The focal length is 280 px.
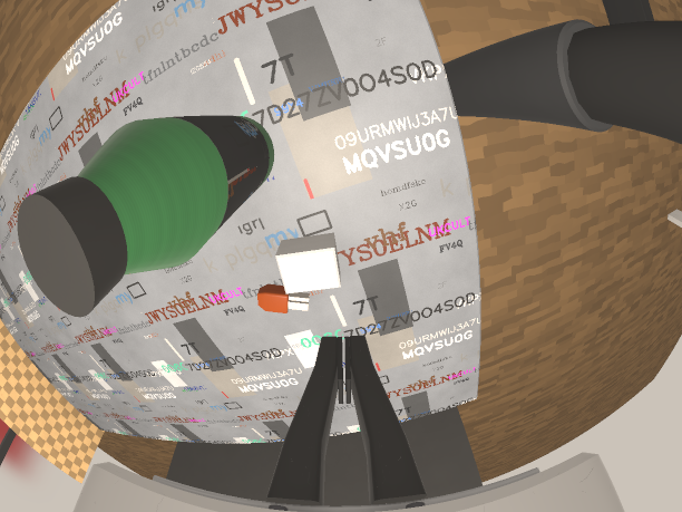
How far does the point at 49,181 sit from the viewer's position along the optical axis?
0.147m

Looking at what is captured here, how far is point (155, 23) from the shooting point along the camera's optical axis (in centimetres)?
10.8

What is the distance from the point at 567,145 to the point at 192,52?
44.92 inches

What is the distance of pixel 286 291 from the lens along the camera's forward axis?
17.5 cm

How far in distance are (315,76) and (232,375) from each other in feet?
0.899

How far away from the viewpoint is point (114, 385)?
0.921ft

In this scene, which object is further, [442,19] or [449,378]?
[442,19]

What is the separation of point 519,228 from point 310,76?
39.50 inches

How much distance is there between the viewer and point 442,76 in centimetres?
13.8

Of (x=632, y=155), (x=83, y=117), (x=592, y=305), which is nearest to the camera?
(x=83, y=117)

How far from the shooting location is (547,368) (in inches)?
52.36

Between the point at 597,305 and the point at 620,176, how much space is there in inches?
30.28

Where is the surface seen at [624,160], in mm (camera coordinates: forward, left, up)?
(723, -1284, 439)

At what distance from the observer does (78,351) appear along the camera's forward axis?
9.86 inches

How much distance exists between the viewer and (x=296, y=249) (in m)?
0.168

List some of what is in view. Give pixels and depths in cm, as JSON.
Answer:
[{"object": "bottle", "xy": [148, 201], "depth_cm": 5.5}, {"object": "plug", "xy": [281, 300], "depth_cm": 19.3}, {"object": "block", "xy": [309, 263], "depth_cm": 16.6}]

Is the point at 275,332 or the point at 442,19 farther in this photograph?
the point at 442,19

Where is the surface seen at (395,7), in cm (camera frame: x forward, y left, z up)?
(11.7, -3.3, 14.9)
